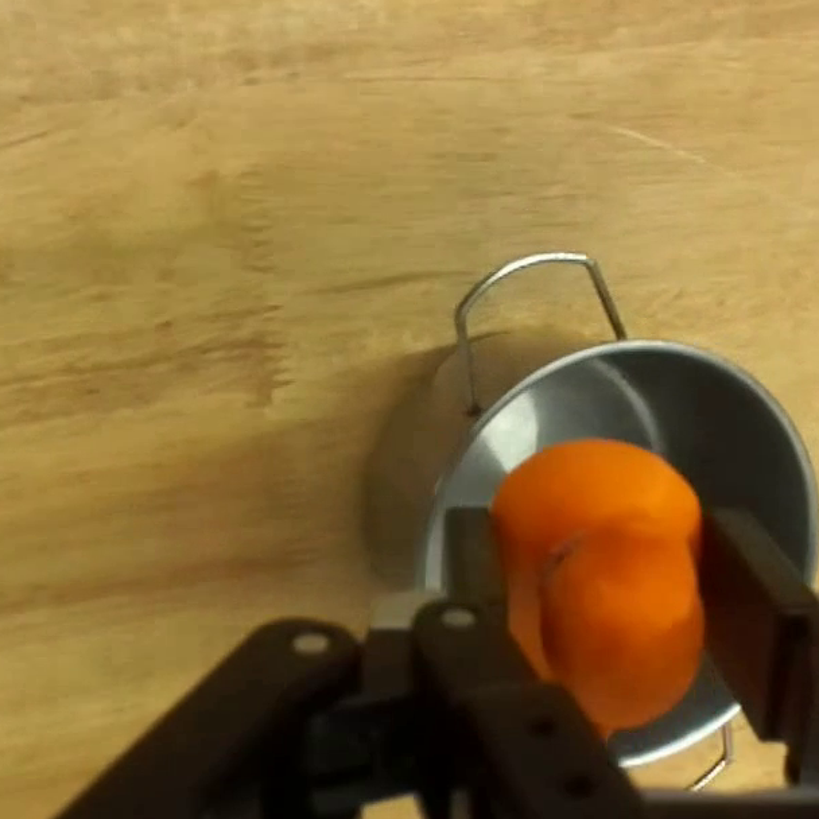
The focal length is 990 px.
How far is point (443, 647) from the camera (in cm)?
11.9
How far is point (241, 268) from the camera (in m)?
0.248
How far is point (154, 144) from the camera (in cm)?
23.7
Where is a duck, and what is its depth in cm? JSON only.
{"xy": [623, 612], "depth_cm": 14.5}
